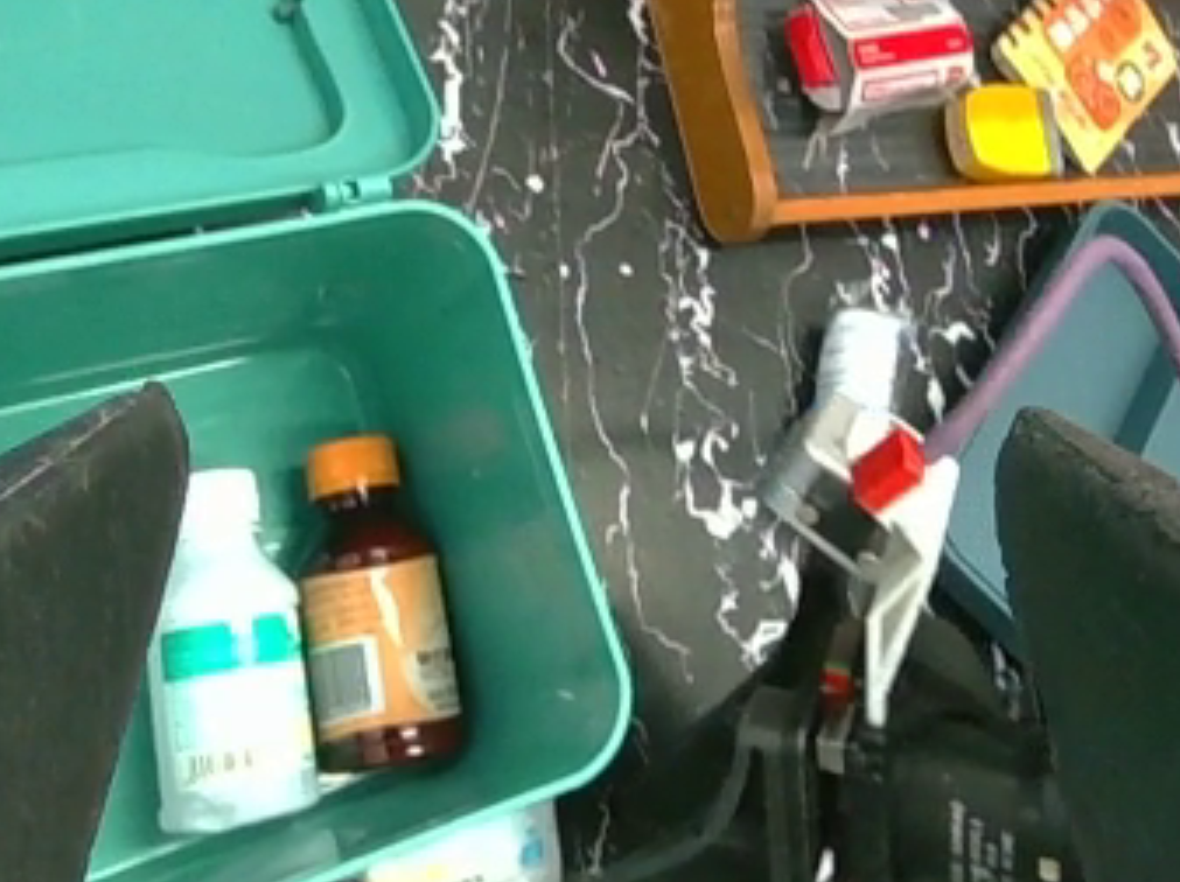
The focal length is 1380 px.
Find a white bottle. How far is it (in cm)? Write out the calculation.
Location: (229, 705)
Endpoints: (215, 470), (239, 822)
Size in pixels = sqrt((239 - 215)^2 + (822 - 470)^2) = 353 px
True size ≈ 9.9 cm
Distance from the camera = focal length * true size / size in pixels = 1380 * 9.9 / 353 = 38.7 cm
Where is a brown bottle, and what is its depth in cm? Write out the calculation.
Location: (379, 635)
Endpoints: (348, 437), (394, 763)
Size in pixels = sqrt((394 - 348)^2 + (763 - 437)^2) = 329 px
True size ≈ 9.8 cm
Distance from the camera = focal length * true size / size in pixels = 1380 * 9.8 / 329 = 41.1 cm
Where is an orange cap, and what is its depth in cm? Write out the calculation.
Location: (348, 467)
Endpoints: (309, 474), (395, 455)
Size in pixels = sqrt((395 - 309)^2 + (474 - 455)^2) = 88 px
True size ≈ 2.7 cm
Distance from the camera = focal length * true size / size in pixels = 1380 * 2.7 / 88 = 42.3 cm
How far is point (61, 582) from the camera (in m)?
0.116
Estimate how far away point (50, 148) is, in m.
0.375
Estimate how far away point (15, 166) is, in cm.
35.0
